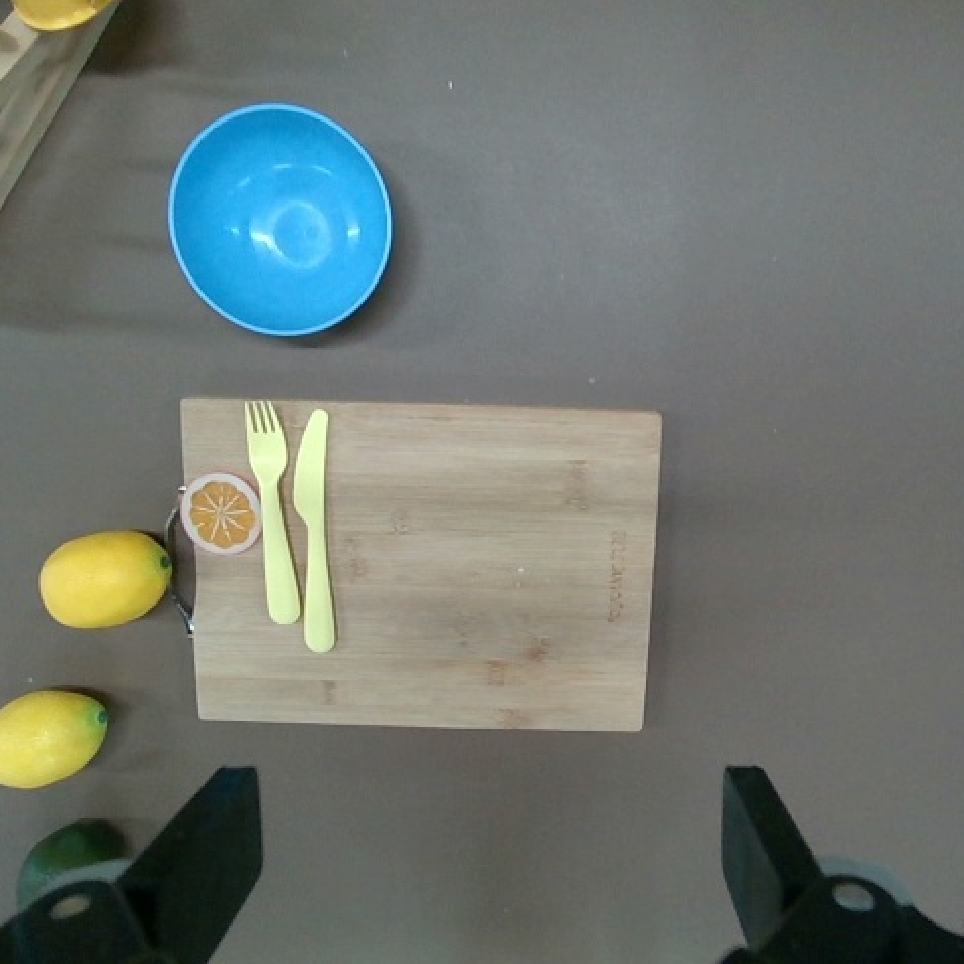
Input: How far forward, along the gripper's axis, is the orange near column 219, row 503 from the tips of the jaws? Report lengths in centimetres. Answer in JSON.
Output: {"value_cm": 37.9}
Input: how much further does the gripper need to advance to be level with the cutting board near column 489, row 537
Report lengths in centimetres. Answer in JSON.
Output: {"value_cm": 39.0}
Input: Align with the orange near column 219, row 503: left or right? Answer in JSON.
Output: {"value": "left"}
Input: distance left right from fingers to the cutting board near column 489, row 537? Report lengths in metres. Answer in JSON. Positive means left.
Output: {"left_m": 0.028}
